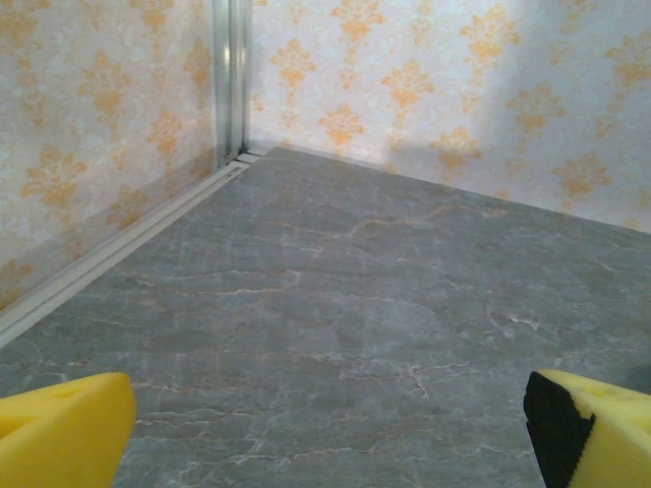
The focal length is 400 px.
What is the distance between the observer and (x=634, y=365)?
26.1 cm

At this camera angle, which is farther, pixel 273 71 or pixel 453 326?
pixel 273 71

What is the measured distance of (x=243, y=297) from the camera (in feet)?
0.908

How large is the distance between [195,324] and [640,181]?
0.482 meters

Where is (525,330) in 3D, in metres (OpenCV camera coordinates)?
(0.143, 0.060, 0.278)

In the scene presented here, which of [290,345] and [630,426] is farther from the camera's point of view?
[290,345]

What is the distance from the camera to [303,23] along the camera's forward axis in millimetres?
468

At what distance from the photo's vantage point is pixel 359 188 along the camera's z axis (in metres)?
0.445

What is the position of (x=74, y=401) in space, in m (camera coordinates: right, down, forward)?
(-0.048, 0.030, 0.077)

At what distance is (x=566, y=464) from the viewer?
78mm

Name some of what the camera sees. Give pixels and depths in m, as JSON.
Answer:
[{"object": "grey stone-patterned bench", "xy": [356, 305], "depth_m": 0.283}]

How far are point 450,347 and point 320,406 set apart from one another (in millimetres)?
97

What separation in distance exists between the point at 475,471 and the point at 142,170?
39.7 centimetres

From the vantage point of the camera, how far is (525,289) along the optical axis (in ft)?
1.047

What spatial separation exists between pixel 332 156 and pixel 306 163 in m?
0.058

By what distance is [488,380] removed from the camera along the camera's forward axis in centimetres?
23.9

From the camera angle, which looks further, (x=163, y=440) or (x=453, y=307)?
(x=453, y=307)

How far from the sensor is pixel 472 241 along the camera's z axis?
0.372 meters
